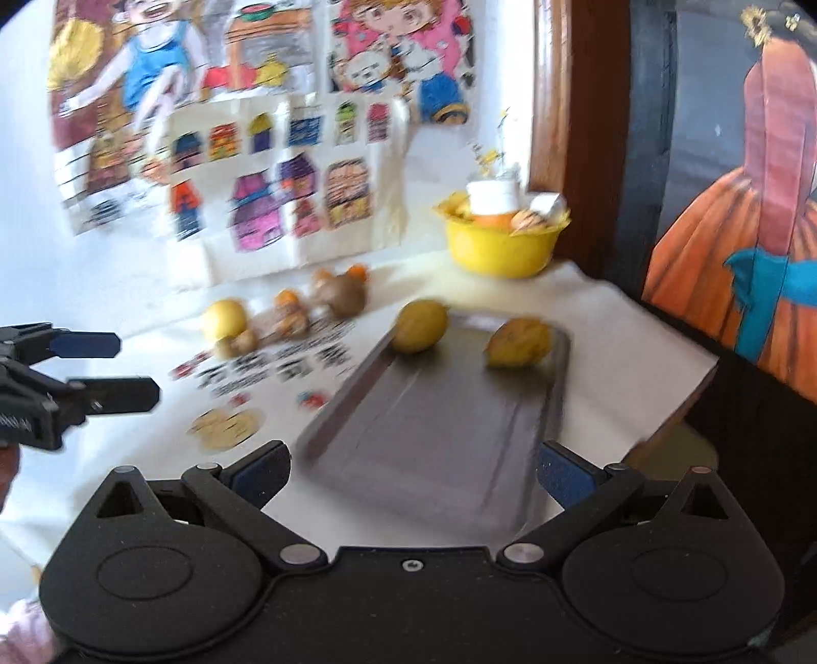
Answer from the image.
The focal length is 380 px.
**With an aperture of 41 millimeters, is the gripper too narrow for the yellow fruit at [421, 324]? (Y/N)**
Y

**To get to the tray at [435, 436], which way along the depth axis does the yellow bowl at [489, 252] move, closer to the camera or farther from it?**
closer

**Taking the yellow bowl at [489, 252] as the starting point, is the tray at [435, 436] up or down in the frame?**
down

